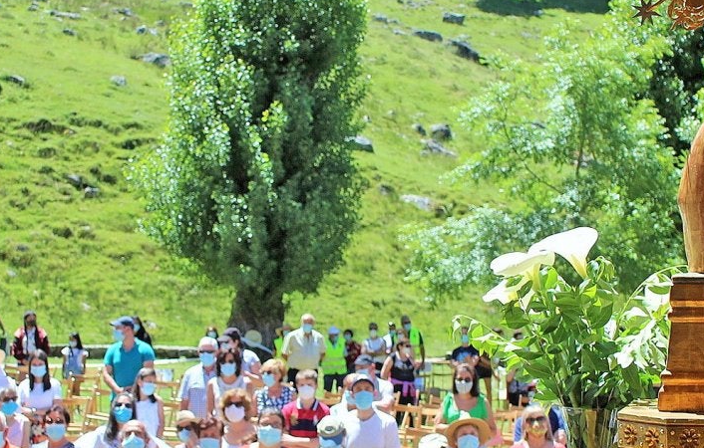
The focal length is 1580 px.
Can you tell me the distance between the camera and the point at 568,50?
96.9 ft

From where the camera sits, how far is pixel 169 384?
25.5 meters

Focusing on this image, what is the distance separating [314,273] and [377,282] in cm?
1411

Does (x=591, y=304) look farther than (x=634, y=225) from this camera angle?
No

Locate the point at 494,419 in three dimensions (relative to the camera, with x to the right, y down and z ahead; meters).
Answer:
(1.77, 2.44, 19.67)

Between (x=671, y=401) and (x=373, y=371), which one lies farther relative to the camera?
(x=373, y=371)

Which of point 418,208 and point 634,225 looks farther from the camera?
point 418,208

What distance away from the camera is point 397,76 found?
2592 inches

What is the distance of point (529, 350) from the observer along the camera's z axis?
6.34m

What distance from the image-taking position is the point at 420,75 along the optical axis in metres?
66.8

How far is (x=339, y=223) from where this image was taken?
3663 centimetres

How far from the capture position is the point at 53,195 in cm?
5186

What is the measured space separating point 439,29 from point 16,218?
1192 inches

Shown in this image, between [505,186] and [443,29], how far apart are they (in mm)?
45878

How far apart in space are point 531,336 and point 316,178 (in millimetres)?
29945

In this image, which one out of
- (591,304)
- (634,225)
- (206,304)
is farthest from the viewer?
(206,304)

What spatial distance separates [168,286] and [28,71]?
49.1ft

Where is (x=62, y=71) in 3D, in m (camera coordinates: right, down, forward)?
(-11.04, -5.83, 59.90)

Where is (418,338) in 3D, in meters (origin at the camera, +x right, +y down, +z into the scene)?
(1.36, 2.36, 32.35)

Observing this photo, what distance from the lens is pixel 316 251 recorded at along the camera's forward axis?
117 ft

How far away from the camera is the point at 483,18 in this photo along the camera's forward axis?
78.1 meters

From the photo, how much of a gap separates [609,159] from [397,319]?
19219 mm

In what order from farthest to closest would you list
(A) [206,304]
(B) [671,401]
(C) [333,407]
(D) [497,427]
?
(A) [206,304] > (D) [497,427] > (C) [333,407] > (B) [671,401]
